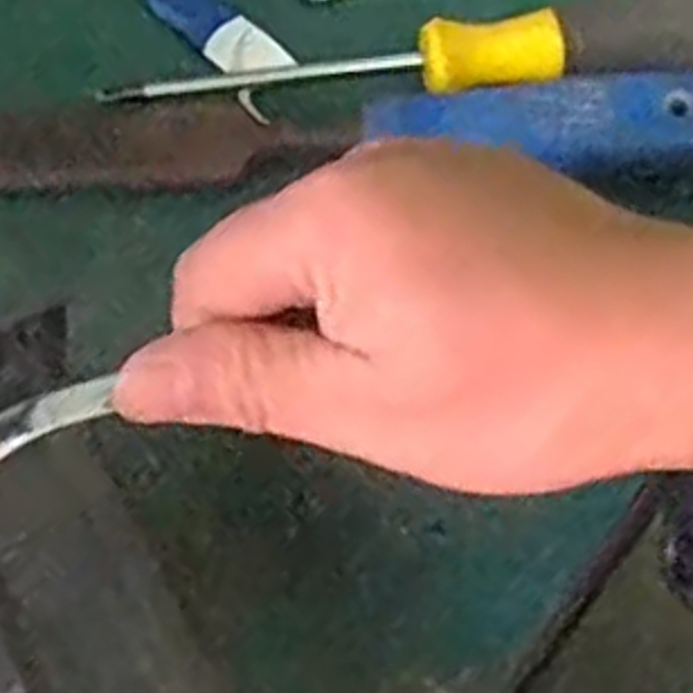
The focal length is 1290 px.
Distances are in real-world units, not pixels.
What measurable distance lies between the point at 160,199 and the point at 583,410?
6.61 inches

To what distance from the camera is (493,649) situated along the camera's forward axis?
31.1cm

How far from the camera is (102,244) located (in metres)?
0.357

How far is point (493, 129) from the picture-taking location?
363 mm

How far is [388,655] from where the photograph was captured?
1.016 ft

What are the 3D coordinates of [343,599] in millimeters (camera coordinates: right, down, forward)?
(-1, 59, 313)

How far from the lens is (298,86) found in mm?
385

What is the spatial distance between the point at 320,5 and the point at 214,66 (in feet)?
0.140

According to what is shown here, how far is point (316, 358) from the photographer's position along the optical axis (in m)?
0.250

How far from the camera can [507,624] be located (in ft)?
1.031

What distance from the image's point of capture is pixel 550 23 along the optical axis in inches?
14.88

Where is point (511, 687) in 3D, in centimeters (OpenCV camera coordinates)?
(3.8, 7.8, 30.8)

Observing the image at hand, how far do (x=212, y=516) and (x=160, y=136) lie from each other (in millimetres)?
120

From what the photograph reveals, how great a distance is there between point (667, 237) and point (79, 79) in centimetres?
20.3

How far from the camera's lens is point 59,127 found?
0.376 m

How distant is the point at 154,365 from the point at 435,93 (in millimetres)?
154

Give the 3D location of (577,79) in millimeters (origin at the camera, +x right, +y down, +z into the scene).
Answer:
(66, -76, 365)
